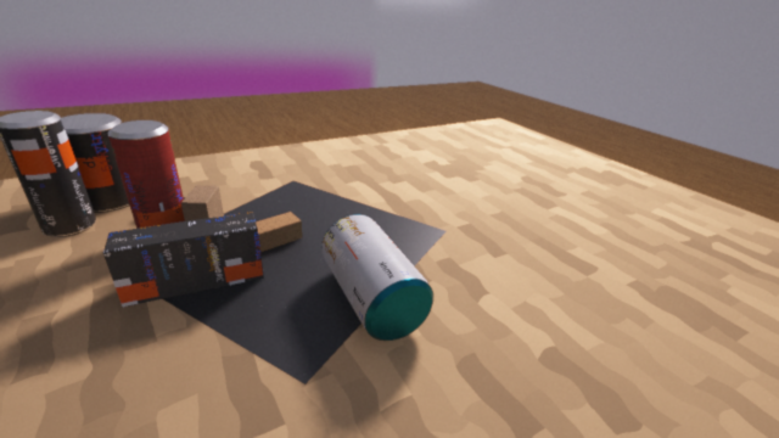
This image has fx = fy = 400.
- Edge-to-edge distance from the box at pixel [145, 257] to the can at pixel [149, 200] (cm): 5.4 cm
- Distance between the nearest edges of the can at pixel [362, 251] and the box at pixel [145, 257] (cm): 6.0 cm
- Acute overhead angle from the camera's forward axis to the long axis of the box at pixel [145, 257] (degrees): 64°
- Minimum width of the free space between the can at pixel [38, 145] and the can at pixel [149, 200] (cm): 6.8 cm
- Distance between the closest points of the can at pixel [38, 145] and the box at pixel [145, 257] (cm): 13.2 cm
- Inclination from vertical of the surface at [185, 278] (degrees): 0°
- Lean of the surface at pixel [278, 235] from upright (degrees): 1°
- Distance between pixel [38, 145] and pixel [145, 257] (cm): 18.7 cm
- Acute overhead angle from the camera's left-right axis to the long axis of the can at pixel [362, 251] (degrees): 64°
